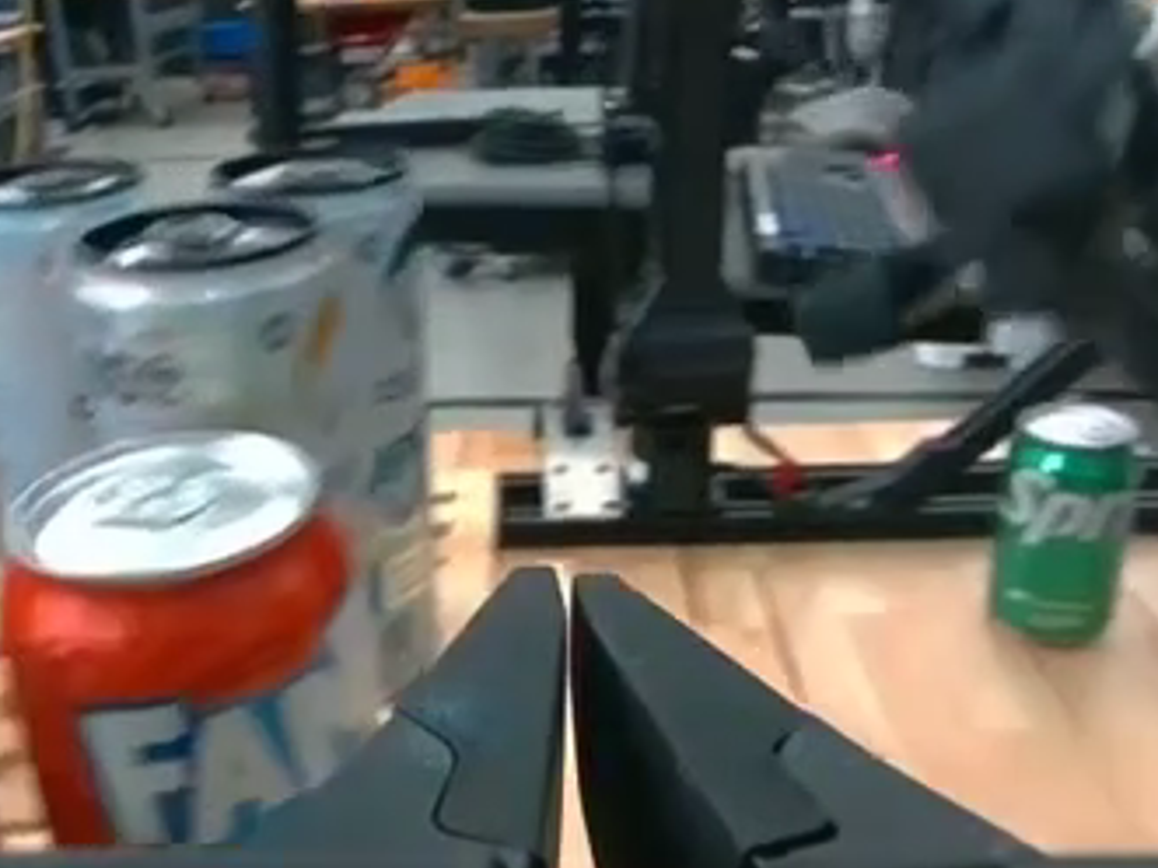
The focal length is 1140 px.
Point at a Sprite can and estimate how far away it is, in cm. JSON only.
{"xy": [1075, 467], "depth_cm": 57.5}
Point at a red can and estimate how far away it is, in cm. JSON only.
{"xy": [176, 586], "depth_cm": 18.2}
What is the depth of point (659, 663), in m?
0.083
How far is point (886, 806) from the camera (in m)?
0.062
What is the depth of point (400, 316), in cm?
30.1
